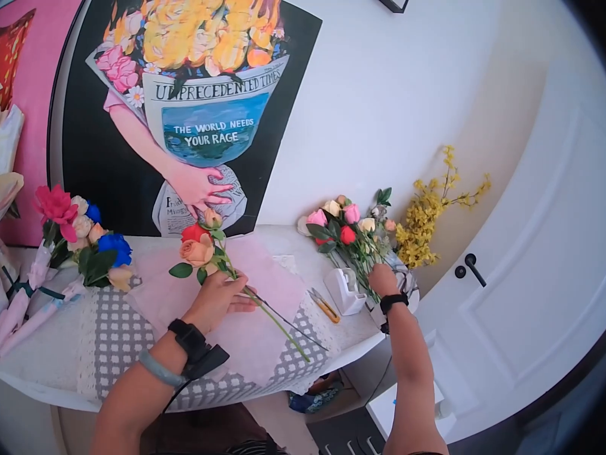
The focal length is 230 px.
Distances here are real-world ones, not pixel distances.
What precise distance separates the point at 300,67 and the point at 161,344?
53.1cm

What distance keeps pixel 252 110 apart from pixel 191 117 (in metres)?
0.118

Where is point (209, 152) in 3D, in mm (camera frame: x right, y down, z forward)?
(-178, -145, 407)

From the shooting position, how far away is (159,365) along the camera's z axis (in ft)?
0.709

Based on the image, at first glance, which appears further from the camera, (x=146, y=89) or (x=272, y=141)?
(x=272, y=141)

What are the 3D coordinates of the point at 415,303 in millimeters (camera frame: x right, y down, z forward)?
(350, 232, 631)

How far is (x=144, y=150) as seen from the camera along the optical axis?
13.17 inches

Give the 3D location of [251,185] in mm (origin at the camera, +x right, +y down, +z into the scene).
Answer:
(-112, -92, 495)

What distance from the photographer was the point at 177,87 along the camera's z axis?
0.997ft

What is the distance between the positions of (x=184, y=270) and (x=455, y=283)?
36.28 inches

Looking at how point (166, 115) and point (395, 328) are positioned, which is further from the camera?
point (395, 328)

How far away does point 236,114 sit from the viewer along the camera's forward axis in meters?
0.390

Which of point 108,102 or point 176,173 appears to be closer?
point 108,102

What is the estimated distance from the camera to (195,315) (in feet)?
0.911

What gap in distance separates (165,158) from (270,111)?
0.223m

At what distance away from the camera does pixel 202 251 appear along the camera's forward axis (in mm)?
301

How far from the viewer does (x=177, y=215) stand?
1.457 feet

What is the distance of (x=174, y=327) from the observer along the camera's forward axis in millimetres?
256

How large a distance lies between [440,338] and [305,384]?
0.670 meters

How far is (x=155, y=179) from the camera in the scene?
381 millimetres

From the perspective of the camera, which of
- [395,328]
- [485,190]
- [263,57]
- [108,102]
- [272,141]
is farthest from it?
[485,190]

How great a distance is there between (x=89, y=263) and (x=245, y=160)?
1.176 feet

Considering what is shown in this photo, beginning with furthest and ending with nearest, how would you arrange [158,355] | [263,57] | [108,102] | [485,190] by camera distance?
[485,190] → [263,57] → [108,102] → [158,355]
